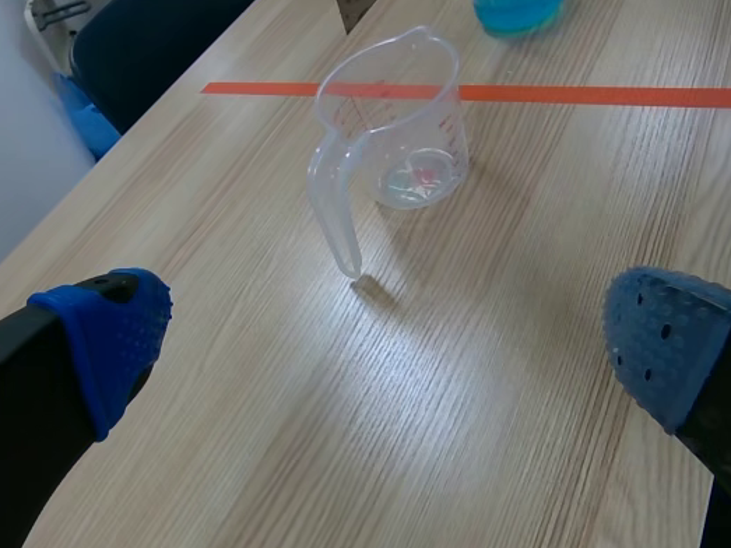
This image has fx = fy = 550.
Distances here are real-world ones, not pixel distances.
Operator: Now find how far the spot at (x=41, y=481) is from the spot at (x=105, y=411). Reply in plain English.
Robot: A string stretched from the spot at (x=105, y=411) to the spot at (x=41, y=481) would measure 19 mm.
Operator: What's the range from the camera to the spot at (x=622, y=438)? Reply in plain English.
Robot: In this image, the depth of the spot at (x=622, y=438) is roughly 254 mm.
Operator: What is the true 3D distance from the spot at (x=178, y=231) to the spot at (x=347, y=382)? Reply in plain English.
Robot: As the crow flies, the spot at (x=178, y=231) to the spot at (x=347, y=382) is 233 mm.
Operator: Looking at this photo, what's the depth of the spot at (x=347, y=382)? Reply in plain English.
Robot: The camera sees the spot at (x=347, y=382) at a depth of 321 mm.
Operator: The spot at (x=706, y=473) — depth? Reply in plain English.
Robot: From the look of it, the spot at (x=706, y=473) is 235 mm from the camera.
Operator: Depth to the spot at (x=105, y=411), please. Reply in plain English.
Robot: Seen from the camera, the spot at (x=105, y=411) lies at a depth of 96 mm.
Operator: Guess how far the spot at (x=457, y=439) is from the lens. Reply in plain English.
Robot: The spot at (x=457, y=439) sits 279 mm from the camera.
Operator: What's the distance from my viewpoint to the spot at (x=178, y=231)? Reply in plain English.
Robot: The photo places the spot at (x=178, y=231) at a depth of 468 mm.
